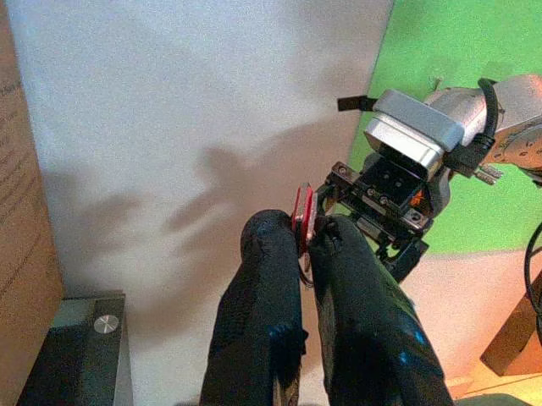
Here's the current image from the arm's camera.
Depth to the red tag, please. Roughly is fine.
=> Roughly 4 inches
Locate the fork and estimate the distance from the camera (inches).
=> This photo doesn't show any fork.
How far is the point at <22, 141> from me, looking through this camera? Roughly is fine.
=> Roughly 13 inches
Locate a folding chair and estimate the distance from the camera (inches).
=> This image doesn't seem to have a folding chair in it.
